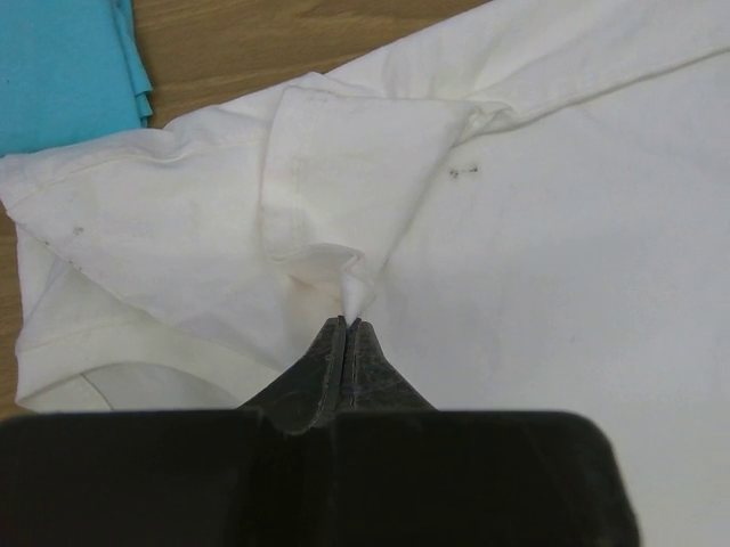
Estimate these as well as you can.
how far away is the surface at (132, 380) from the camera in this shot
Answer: 22.9 cm.
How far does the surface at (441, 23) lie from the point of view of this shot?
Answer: 23.2 cm.
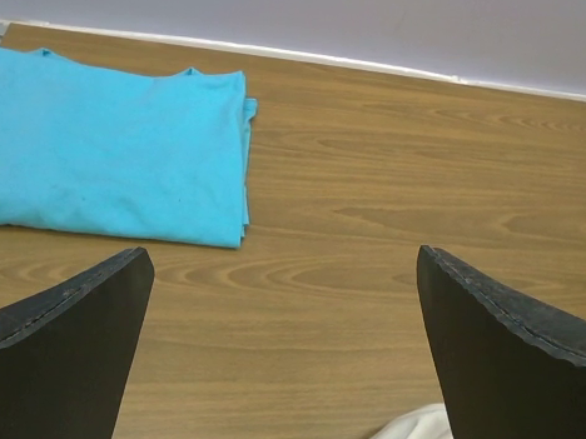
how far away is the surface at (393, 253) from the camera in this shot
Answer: 47.0 cm.
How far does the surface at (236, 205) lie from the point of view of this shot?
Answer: 44.2 cm.
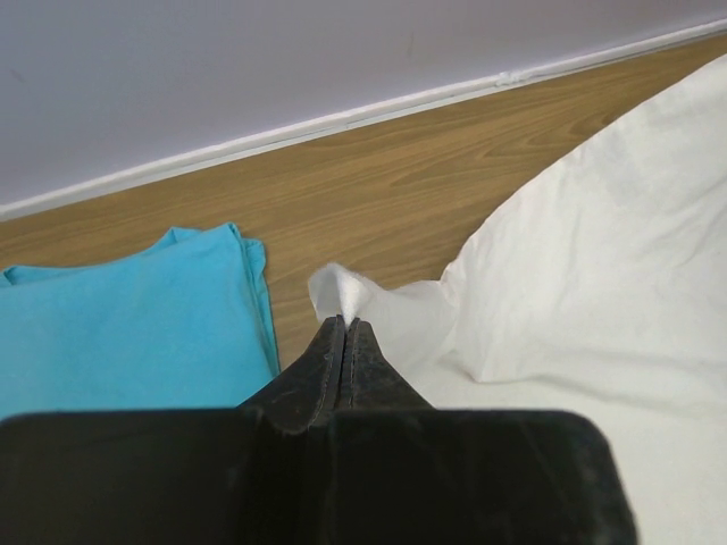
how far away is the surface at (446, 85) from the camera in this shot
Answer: 45.8 cm.
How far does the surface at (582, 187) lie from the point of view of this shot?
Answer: 41.9 cm.
